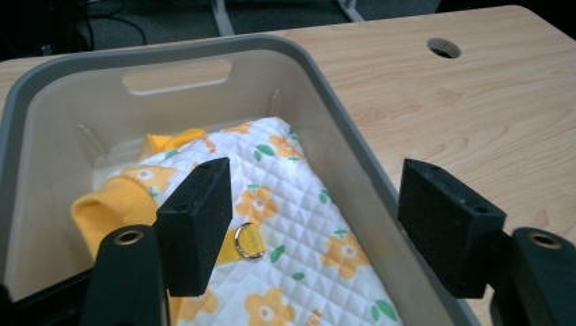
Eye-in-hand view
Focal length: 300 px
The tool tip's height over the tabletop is 5.1 inches.
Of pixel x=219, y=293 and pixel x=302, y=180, pixel x=219, y=293 is lower.
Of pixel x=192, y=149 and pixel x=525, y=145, pixel x=525, y=145 is lower.
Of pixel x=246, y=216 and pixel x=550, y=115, pixel x=550, y=115 is lower.
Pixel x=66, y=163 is 1.3 inches above the tabletop.
